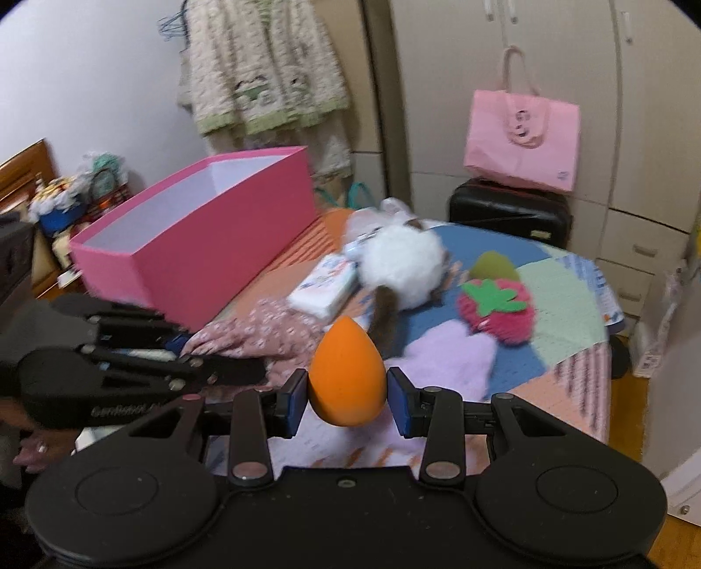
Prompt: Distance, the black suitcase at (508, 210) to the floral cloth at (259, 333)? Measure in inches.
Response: 30.7 inches

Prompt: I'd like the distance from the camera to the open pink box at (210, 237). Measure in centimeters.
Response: 29.2 centimeters

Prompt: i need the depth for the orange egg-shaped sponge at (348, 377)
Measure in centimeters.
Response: 13.6 centimeters

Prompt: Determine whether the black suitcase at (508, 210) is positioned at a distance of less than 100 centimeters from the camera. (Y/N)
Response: Y

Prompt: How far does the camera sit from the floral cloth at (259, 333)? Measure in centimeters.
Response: 19.4 centimeters

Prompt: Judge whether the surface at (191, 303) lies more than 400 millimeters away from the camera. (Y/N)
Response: N

